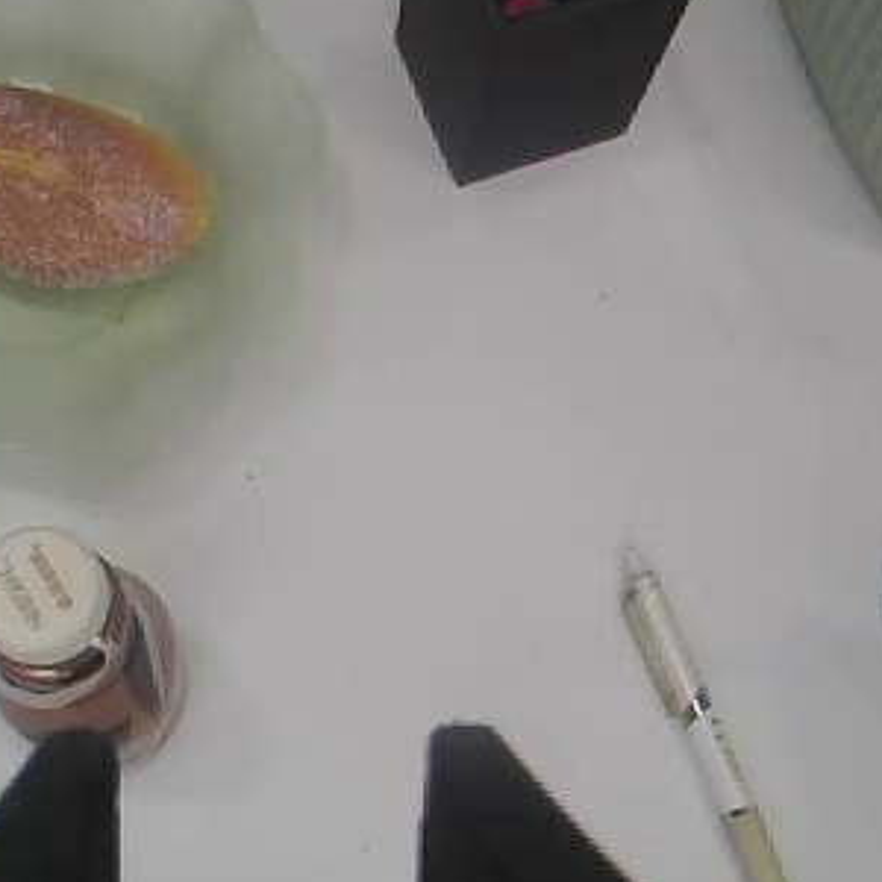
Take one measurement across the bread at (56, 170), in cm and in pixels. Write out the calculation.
Actual size: about 6.6 cm
Edge pixels: (24, 283), (77, 99)
Size in the image = sqrt((77 - 24)^2 + (283 - 99)^2) = 191 px
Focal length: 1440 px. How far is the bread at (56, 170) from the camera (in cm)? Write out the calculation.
Distance = focal length * actual size / size in the image = 1440 * 6.6 / 191 = 49.8 cm
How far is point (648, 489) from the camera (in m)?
0.521
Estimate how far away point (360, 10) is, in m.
0.585
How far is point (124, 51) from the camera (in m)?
0.553
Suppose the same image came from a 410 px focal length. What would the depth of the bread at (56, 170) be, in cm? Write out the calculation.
Distance = focal length * actual size / size in the image = 410 * 6.6 / 191 = 14.2 cm
